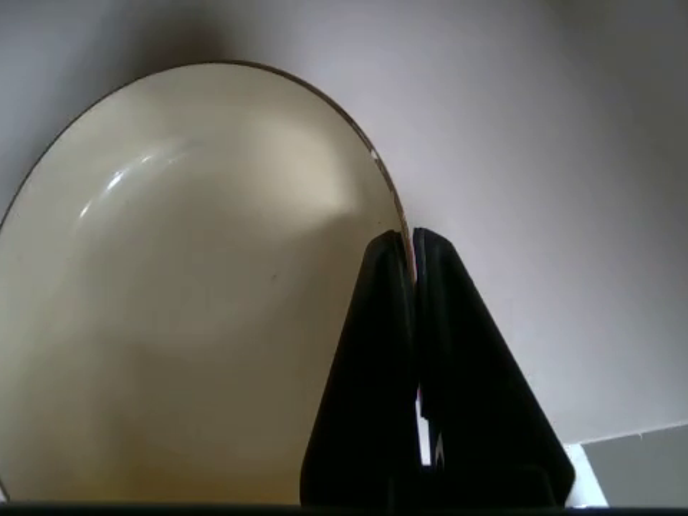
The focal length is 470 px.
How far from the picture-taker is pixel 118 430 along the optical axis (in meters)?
0.174

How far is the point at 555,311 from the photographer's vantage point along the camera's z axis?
7.58 inches

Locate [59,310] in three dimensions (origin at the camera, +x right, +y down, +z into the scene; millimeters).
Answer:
(-106, 20, 181)

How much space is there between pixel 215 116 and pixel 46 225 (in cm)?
7.5

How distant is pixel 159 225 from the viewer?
0.183 metres

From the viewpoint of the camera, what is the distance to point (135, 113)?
0.171m

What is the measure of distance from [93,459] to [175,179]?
10.3cm

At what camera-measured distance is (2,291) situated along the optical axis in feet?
0.573

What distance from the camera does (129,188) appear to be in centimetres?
18.4

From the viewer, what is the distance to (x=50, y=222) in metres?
0.180

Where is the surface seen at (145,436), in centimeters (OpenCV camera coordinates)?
(-7.1, 6.4, 17.3)

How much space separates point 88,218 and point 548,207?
7.26 inches

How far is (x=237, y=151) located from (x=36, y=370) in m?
0.107

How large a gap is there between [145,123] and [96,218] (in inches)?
1.63

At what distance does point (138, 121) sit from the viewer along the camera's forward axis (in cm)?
17.3

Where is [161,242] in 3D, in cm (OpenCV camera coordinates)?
(-6.9, -0.6, 18.2)

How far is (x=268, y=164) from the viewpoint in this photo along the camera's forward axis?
0.171 m

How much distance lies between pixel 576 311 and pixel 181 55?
213 millimetres
